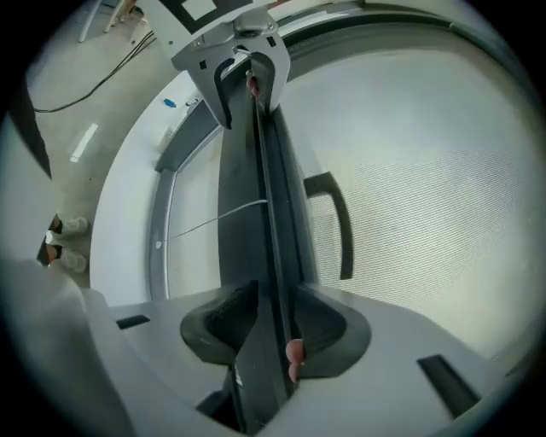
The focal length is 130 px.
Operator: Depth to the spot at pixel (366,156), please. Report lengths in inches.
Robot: Approx. 6.0 inches.
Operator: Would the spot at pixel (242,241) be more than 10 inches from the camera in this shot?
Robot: No.
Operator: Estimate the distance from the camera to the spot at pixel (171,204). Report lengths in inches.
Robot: Approx. 22.8 inches.
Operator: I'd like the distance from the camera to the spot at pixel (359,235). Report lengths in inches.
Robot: Approx. 5.8 inches.
